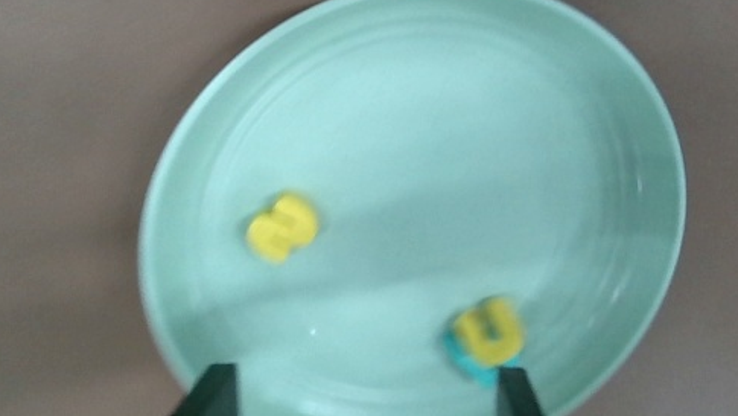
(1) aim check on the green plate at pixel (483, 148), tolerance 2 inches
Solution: No
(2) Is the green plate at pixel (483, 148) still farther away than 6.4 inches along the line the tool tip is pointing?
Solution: No
